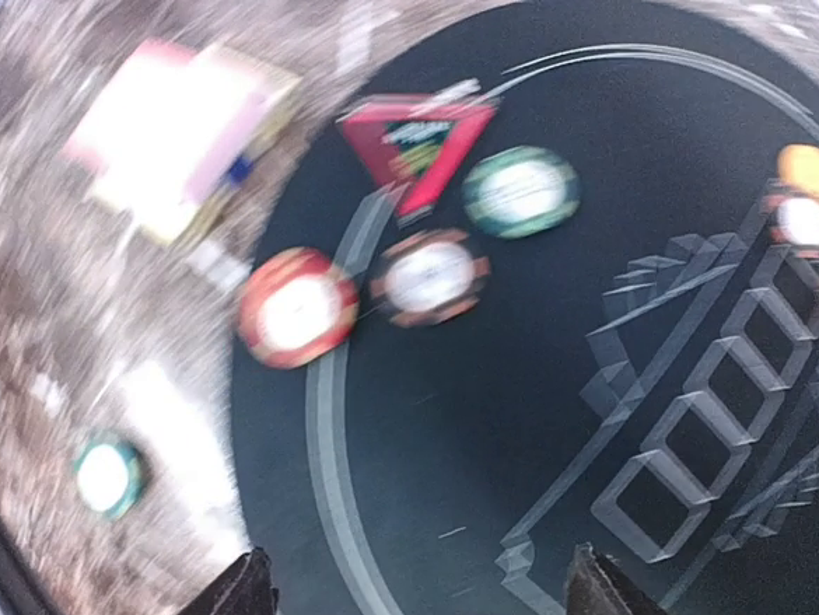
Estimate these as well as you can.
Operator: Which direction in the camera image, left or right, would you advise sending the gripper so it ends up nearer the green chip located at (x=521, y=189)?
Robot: Right.
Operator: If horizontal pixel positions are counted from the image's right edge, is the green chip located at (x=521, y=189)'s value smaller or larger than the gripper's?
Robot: Smaller.
